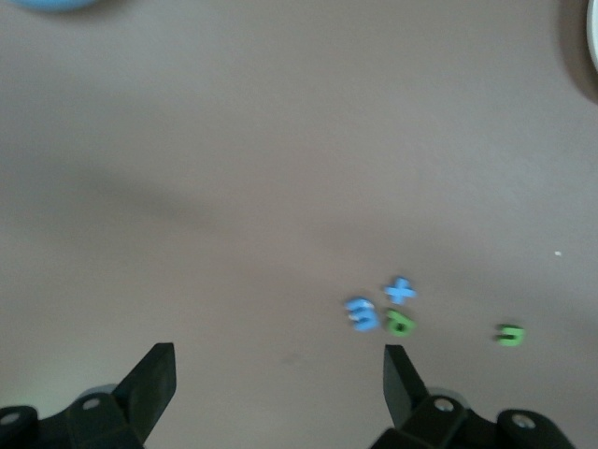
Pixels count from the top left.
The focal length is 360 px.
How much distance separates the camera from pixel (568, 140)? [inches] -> 14.2 inches
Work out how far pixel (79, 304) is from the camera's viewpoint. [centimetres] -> 39.5 centimetres
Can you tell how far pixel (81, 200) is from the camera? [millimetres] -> 366 millimetres
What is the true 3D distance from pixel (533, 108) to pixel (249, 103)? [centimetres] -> 27.7 centimetres
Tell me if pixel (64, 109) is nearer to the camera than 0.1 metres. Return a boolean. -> false
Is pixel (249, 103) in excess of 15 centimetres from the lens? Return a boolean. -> true
